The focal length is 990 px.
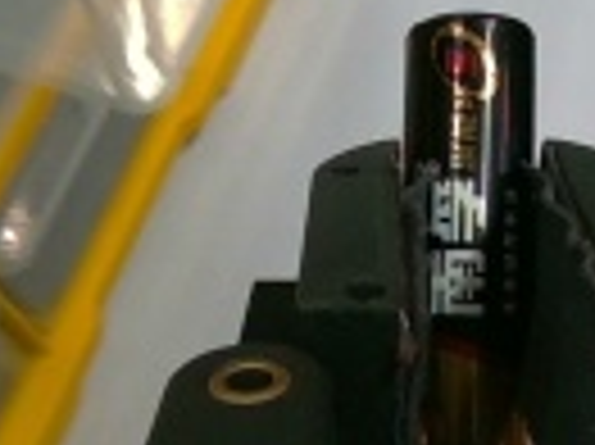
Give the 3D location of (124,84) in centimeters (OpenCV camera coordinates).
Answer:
(-2.7, -2.2, 15.7)

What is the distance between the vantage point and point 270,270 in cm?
37.9

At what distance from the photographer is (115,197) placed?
0.366 metres

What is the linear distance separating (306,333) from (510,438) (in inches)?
1.30

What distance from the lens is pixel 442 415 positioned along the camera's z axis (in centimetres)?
10.0

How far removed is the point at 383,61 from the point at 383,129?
0.033 meters

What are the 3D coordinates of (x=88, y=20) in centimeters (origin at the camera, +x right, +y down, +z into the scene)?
(-3.0, -2.9, 14.4)

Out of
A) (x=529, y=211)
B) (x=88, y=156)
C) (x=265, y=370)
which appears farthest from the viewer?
(x=88, y=156)

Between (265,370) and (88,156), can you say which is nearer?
(265,370)

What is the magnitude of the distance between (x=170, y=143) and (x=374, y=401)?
1.016 feet

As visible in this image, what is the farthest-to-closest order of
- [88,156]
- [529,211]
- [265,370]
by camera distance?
[88,156] → [529,211] → [265,370]

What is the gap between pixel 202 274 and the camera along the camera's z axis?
1.245 ft

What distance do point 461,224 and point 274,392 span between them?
1.45 inches

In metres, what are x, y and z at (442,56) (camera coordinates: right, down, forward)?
(0.016, -0.018, 0.103)

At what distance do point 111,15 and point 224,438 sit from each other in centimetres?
9.0

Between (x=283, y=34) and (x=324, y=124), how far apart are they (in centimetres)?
4.9

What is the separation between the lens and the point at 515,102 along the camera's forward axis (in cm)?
10.4

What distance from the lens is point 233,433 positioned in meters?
0.067

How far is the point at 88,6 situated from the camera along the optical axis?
0.462 feet

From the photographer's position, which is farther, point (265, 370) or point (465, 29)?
point (465, 29)

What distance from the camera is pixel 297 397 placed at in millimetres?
70

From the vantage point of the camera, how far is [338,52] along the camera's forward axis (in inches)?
16.47
